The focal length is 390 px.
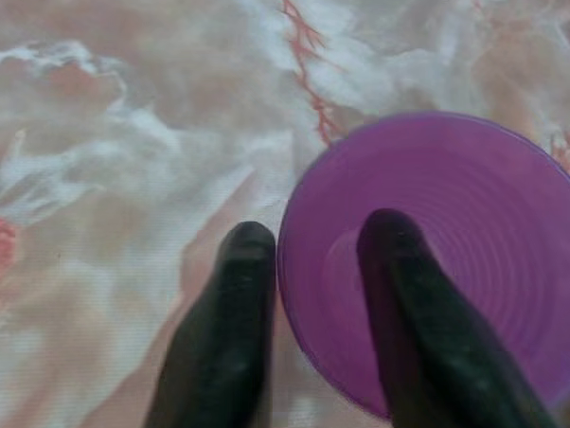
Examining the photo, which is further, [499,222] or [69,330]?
[69,330]

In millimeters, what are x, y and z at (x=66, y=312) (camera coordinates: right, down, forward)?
(-87, 39, 155)

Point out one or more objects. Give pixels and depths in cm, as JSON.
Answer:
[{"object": "cup", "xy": [477, 244], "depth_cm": 12.7}]

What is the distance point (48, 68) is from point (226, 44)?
0.094m

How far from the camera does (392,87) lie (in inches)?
9.22

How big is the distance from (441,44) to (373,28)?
4.8 centimetres

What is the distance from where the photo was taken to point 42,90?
7.59 inches

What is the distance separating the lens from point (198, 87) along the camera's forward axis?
0.687 feet

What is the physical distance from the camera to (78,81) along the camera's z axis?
19.8cm

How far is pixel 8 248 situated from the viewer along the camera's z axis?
0.160m

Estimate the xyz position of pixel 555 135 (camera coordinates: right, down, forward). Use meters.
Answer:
(0.173, -0.050, 0.243)

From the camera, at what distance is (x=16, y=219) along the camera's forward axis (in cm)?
16.6

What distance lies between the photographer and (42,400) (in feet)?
0.465

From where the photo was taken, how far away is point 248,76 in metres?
0.218

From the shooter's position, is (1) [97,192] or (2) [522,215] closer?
(2) [522,215]

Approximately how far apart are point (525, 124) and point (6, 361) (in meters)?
0.296

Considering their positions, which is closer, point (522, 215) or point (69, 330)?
point (522, 215)

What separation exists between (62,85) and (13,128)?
32 mm
